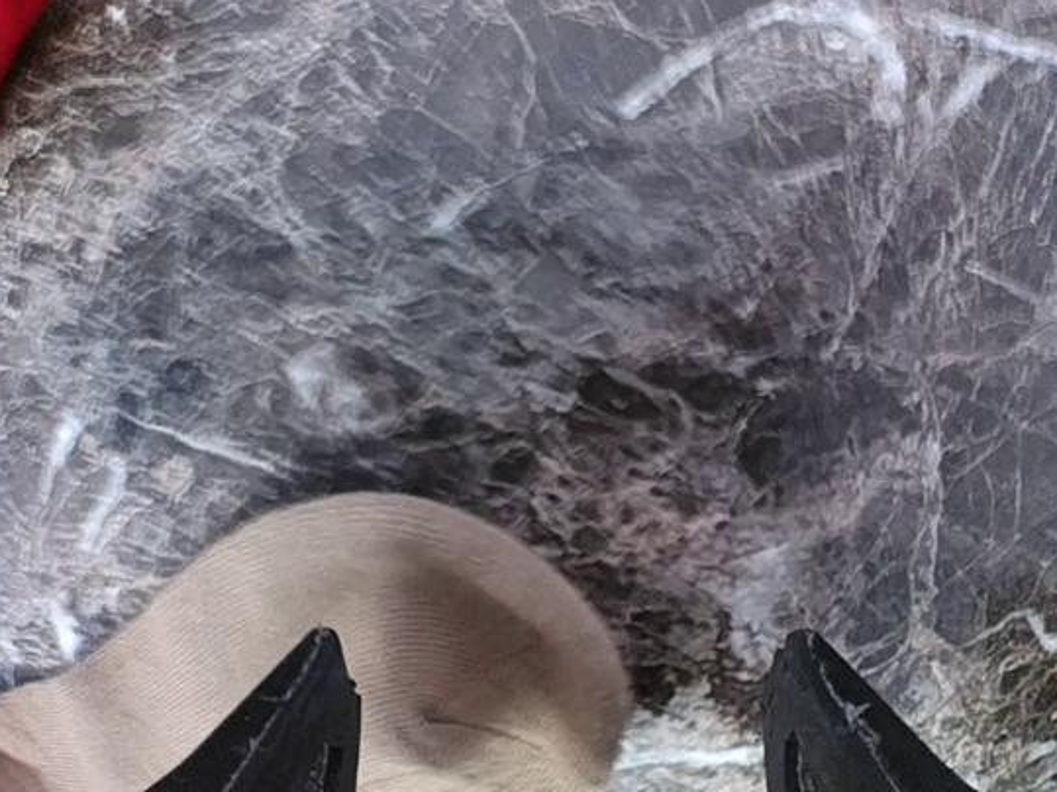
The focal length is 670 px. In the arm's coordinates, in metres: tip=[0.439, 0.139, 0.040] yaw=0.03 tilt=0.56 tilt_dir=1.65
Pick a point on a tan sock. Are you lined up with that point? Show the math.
Tan sock: at (485, 669)
Going straight down, the gripper lands at: (570, 573)
Gap right in the picture ≈ -0.015 m
Gap up in the picture ≈ -0.017 m
Picture right, in the arm's axes = (cos(yaw), sin(yaw)) = (cos(0.03), sin(0.03)) = (1.000, 0.030)
Picture up, in the arm's axes = (-sin(yaw), cos(yaw)) = (-0.030, 1.000)
Move = gap right × picture right + gap up × picture up = -0.015 × (1.000, 0.030) + (-0.017) × (-0.030, 1.000) = (-0.014, -0.017) m
New position = tip + move = (0.439, 0.139) + (-0.014, -0.017) = (0.425, 0.122) m
Distance to move = √((-0.014)² + (-0.017)²) = 0.022 m
Lined up (within 0.02 m)? 0.022 ≥ 0.02, so no
